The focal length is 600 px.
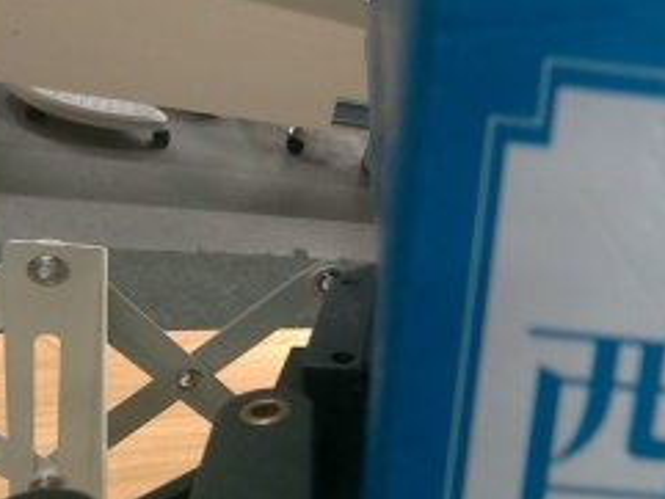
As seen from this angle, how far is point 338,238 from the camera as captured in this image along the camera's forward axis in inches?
69.11

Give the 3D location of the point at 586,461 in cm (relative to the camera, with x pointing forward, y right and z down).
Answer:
(4.8, 2.2, 1.8)

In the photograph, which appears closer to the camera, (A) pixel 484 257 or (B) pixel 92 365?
(A) pixel 484 257

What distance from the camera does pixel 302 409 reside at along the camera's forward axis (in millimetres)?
80

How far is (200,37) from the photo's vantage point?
133.0 cm

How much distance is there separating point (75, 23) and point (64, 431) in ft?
4.055

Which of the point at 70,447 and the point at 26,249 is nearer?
the point at 26,249

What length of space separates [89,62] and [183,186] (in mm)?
521

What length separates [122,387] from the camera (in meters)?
0.327

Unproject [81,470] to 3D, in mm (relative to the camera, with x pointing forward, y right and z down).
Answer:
(209, -83, 74)

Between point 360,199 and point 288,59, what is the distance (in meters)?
0.697

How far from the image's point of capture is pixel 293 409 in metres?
0.080

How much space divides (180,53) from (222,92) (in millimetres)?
119

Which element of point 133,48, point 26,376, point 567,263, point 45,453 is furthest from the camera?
point 133,48

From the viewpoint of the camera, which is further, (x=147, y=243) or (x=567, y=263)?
(x=147, y=243)

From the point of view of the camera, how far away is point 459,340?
0.159 ft

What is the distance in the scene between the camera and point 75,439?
0.202 m

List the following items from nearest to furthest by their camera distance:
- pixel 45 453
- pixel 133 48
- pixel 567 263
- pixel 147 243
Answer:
pixel 567 263
pixel 45 453
pixel 133 48
pixel 147 243

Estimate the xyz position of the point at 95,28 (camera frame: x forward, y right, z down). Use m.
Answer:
(1.272, -0.461, -0.435)

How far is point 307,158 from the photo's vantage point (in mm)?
2169

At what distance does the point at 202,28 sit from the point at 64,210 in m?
0.568

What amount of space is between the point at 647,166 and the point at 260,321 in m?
0.169

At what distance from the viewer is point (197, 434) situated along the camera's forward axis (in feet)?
1.025
